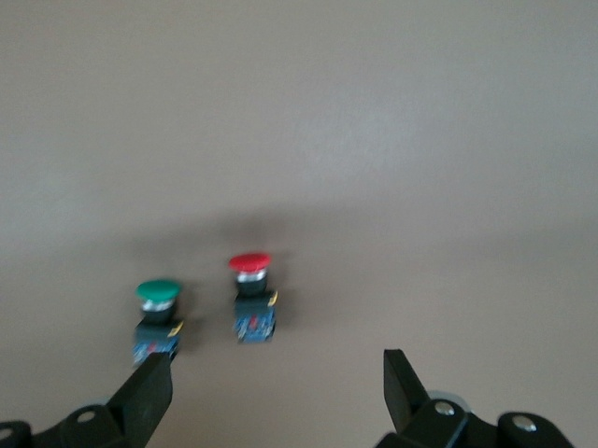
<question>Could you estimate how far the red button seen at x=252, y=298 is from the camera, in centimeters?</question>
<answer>About 33.6 cm.</answer>
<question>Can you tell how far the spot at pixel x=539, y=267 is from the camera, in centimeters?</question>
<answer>It's roughly 35.2 cm from the lens.</answer>
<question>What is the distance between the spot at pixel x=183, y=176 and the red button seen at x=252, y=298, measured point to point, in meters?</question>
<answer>Around 0.132 m, point to point.</answer>
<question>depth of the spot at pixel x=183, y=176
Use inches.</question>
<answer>13.4 in or so.</answer>
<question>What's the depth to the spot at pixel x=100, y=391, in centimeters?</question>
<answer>37.0 cm or so.</answer>
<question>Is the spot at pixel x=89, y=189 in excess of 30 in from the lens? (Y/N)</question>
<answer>N</answer>
